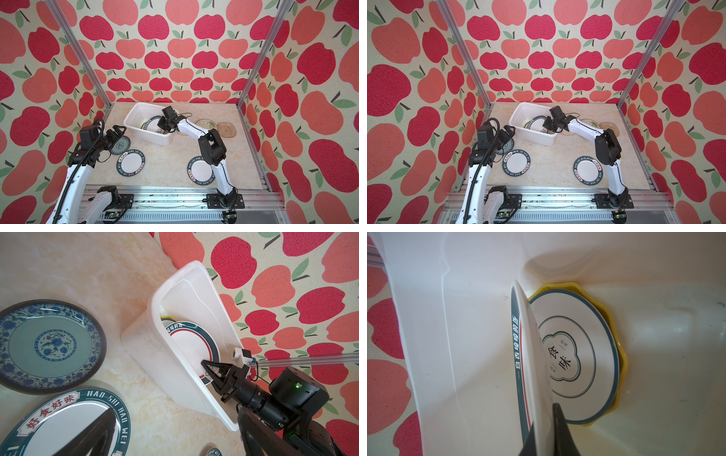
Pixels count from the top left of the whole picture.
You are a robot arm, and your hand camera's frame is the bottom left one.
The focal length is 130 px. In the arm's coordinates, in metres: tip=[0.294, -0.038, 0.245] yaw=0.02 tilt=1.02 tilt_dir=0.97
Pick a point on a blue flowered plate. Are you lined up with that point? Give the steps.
Blue flowered plate: pixel (52, 346)
Where the gripper would land, going straight down: (97, 395)
Error right in the image ≈ -0.081 m
Error up in the image ≈ 0.080 m
Image right, in the arm's axes = (cos(yaw), sin(yaw)) = (cos(0.02), sin(0.02)) = (1.000, 0.020)
Image up, in the arm's axes = (-sin(yaw), cos(yaw)) = (-0.020, 1.000)
Move = error right * image right + error up * image up = -0.081 * (1.000, 0.020) + 0.080 * (-0.020, 1.000) = (-0.083, 0.078) m
New position = tip + move = (0.294, -0.038) + (-0.083, 0.078) = (0.211, 0.040) m
Distance to move = sqrt((-0.083)^2 + 0.078^2) = 0.114 m
Lined up (within 0.02 m)? 0.114 >= 0.02, so no
